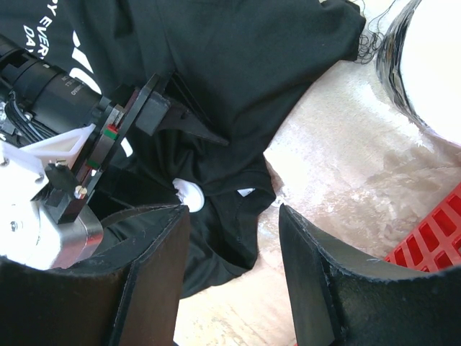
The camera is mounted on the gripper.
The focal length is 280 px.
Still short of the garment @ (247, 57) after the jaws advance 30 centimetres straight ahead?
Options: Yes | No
No
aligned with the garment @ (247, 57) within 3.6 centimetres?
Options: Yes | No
Yes
